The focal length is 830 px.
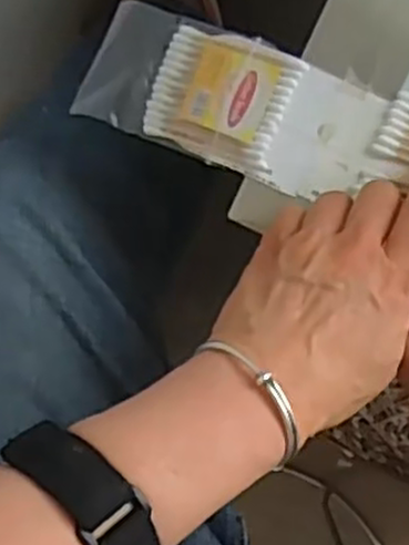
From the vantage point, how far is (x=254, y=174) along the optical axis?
0.42m

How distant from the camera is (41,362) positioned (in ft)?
1.44

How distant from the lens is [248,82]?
0.42 metres

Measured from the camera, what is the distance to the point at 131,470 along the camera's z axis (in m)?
0.30

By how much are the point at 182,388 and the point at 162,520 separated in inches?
2.07

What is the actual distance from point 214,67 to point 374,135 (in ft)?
0.29

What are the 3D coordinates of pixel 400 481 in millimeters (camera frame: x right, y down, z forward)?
(206, 219, 847)

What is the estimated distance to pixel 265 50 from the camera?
1.382 feet

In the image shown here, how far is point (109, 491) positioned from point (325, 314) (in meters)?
0.12

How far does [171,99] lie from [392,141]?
11.6 cm

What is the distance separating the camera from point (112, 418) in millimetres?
320

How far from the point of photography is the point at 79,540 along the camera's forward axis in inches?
11.28

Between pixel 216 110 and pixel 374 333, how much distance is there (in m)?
0.14

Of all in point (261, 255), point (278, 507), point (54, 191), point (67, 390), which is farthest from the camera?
point (278, 507)

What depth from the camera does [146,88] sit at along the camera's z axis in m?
0.45

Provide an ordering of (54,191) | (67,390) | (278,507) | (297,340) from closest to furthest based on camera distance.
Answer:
(297,340)
(67,390)
(54,191)
(278,507)

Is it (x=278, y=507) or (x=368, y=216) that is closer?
(x=368, y=216)

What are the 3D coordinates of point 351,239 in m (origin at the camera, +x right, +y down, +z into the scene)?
(0.066, -0.015, 0.371)

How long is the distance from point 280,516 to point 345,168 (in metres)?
0.55

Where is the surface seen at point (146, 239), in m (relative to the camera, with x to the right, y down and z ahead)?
(-0.037, -0.021, 0.542)

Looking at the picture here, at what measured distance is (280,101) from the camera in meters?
0.42

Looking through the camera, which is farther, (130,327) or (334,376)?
(130,327)

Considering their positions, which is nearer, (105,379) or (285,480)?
(105,379)
